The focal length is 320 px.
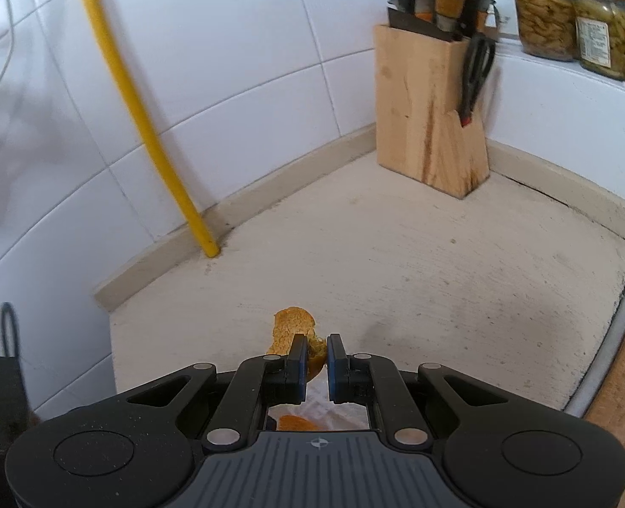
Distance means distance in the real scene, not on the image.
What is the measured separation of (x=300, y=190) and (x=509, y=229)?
290 millimetres

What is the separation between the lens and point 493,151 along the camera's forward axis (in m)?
0.358

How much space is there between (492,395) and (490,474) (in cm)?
3.1

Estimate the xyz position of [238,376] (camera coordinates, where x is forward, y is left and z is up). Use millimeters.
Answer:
(82, 21, -34)

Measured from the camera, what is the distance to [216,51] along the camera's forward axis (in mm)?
316

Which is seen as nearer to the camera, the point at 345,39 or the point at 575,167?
the point at 575,167

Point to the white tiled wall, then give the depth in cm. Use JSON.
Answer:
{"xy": [243, 37], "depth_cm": 32.2}

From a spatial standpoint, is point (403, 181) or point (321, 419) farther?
point (403, 181)

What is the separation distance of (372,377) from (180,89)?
375 mm

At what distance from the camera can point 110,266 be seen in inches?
14.50

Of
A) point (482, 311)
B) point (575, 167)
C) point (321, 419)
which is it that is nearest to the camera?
point (321, 419)

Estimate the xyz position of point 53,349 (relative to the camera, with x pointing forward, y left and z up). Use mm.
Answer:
(356, 408, -141)

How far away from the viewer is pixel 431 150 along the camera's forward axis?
34.7cm

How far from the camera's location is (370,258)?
1.051ft

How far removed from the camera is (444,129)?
1.023 ft

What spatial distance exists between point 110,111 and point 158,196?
0.423ft

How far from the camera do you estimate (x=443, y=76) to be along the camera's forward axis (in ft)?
0.874

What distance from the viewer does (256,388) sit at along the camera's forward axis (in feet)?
0.247
